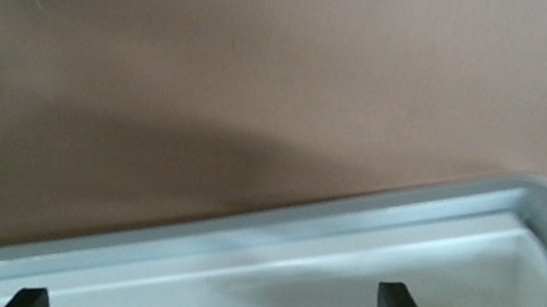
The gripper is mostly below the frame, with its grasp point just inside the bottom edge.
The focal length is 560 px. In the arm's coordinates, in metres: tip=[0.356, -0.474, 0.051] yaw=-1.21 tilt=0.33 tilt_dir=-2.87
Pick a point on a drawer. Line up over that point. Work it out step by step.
Drawer: pixel (221, 238)
Going straight down, the gripper lands at: (229, 187)
Error right in the image ≈ -0.002 m
Error up in the image ≈ -0.012 m
Image right, in the arm's axes = (cos(yaw), sin(yaw)) = (cos(-1.21), sin(-1.21)) = (0.353, -0.936)
Image up, in the arm's axes = (-sin(yaw), cos(yaw)) = (0.936, 0.353)
Move = error right × image right + error up × image up = -0.002 × (0.353, -0.936) + (-0.012) × (0.936, 0.353) = (-0.012, -0.002) m
New position = tip + move = (0.356, -0.474) + (-0.012, -0.002) = (0.344, -0.476) m
Distance to move = √((-0.012)² + (-0.002)²) = 0.012 m
Lined up to begin with (within 0.02 m)? 0.012 < 0.02, so yes
